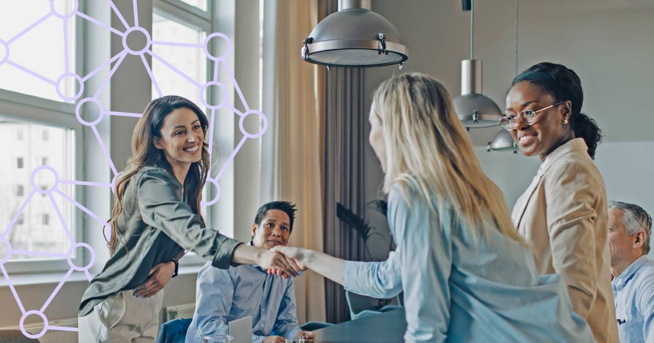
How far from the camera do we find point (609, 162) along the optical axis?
694cm

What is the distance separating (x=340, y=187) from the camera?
704 cm

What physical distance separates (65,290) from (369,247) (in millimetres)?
4089

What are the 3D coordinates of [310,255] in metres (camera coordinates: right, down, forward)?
(-0.05, 0.24, 2.20)

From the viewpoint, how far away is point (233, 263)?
2.32 meters

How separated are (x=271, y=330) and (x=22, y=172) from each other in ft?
5.05

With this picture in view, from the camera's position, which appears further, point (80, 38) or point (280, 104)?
point (280, 104)

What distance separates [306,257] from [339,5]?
1.10 metres

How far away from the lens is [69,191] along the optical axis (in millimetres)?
4286

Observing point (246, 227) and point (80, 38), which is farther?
point (246, 227)

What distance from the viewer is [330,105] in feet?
22.2

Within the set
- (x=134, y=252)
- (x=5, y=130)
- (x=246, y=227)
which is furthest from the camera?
(x=246, y=227)

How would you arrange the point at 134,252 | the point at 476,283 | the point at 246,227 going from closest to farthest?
the point at 476,283, the point at 134,252, the point at 246,227

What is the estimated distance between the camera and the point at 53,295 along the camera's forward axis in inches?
149

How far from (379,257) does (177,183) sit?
5.53 metres

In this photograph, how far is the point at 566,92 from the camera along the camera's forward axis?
2178 mm

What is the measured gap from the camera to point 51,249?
165 inches

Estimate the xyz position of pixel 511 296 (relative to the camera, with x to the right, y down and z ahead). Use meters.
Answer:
(0.40, 0.27, 1.67)

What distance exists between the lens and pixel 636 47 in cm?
696

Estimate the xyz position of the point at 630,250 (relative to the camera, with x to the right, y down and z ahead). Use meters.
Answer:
(1.22, 0.32, 3.10)

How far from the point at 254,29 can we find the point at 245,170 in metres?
1.05

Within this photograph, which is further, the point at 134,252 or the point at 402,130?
the point at 134,252

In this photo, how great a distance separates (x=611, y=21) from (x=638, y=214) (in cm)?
444
